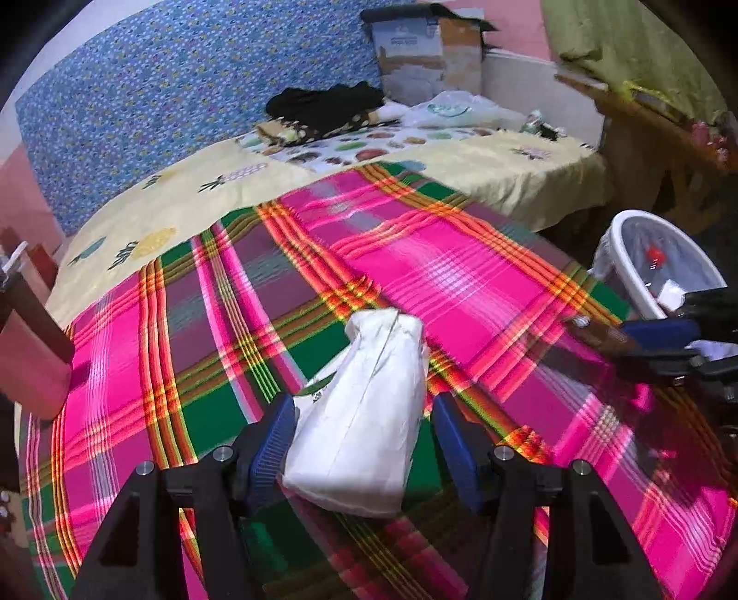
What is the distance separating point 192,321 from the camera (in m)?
0.174

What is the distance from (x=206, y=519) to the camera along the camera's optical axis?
46 millimetres

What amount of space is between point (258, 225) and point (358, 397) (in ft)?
0.649

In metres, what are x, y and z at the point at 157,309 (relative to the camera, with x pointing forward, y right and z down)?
(0.185, -0.170, -0.012)

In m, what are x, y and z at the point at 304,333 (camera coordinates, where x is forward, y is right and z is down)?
(0.162, -0.036, 0.005)

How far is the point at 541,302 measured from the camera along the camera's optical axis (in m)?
0.163

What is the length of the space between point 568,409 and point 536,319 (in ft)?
0.201

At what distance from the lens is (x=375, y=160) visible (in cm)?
55.5

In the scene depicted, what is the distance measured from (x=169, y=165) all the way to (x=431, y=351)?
1.233m

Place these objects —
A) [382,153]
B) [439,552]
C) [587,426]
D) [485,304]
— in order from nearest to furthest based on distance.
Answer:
[439,552], [587,426], [485,304], [382,153]

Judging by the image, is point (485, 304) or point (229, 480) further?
point (485, 304)

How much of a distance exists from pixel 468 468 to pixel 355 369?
0.059 metres

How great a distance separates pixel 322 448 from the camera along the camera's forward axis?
0.095 meters

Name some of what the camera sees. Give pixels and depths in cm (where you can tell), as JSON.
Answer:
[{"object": "white crumpled packet", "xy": [365, 416], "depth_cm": 10.1}, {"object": "cardboard box", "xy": [427, 58]}]

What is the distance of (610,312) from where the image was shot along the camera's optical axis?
0.153 meters

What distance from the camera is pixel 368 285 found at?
0.181 meters

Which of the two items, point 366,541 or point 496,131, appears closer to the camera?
point 366,541

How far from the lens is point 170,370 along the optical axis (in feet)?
0.487
